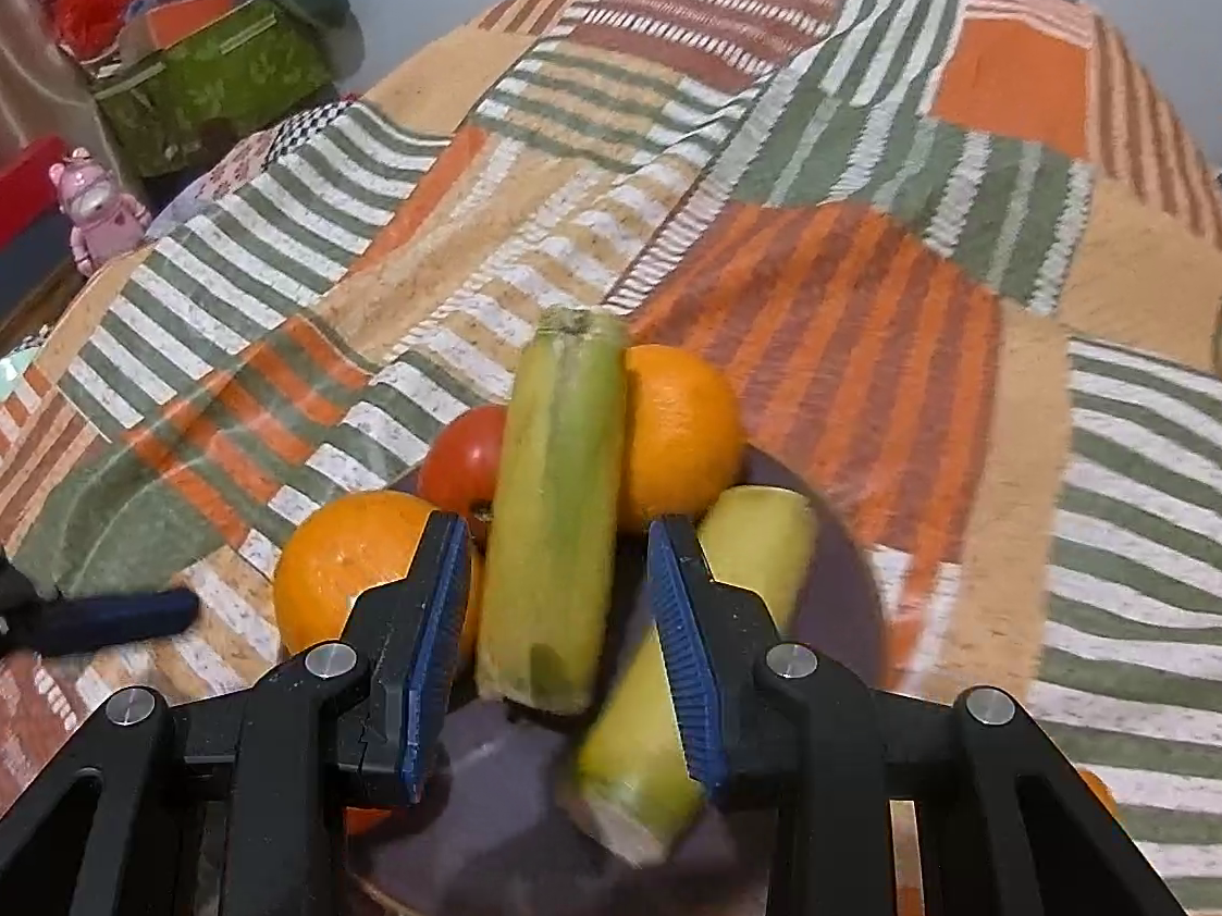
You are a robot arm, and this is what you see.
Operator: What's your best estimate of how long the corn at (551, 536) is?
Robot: 10.9 centimeters
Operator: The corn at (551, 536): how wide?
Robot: 3.4 centimeters
